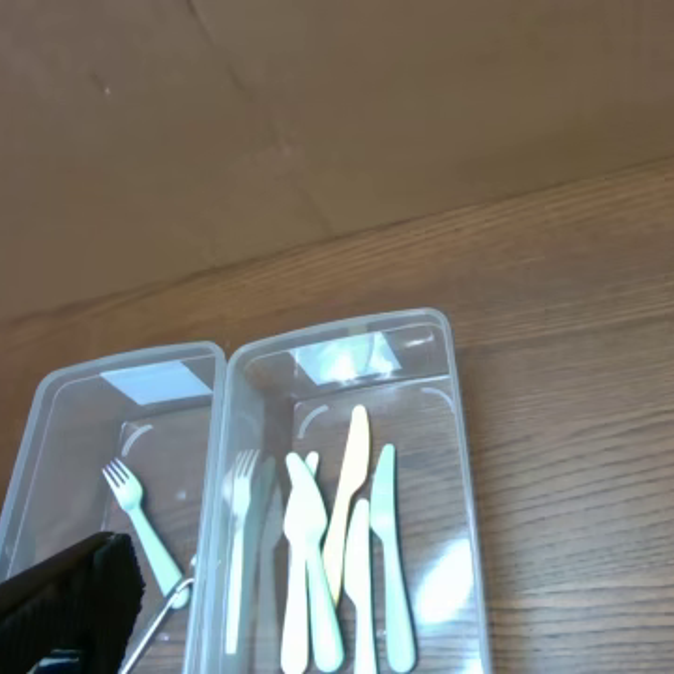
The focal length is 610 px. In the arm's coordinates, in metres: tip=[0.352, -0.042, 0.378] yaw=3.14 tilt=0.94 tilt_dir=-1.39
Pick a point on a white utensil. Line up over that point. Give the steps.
White utensil: at (397, 620)
Going straight down, the gripper lands at: (554, 637)
Error right in the picture ≈ -0.113 m
Error up in the picture ≈ 0.012 m
Picture right, in the arm's axes = (cos(yaw), sin(yaw)) = (cos(3.14), sin(3.14)) = (-1.000, 0.002)
Picture up, in the arm's axes = (-sin(yaw), cos(yaw)) = (-0.002, -1.000)
Move = error right · picture right + error up · picture up = -0.113 · (-1.000, 0.002) + 0.012 · (-0.002, -1.000) = (0.113, -0.012) m
Goal = tip + move = (0.352, -0.042) + (0.113, -0.012) = (0.465, -0.054) m
Length of the move = √(0.113² + (-0.012)²) = 0.114 m
Already lined up (within 0.02 m)? 0.114 ≥ 0.02, so no
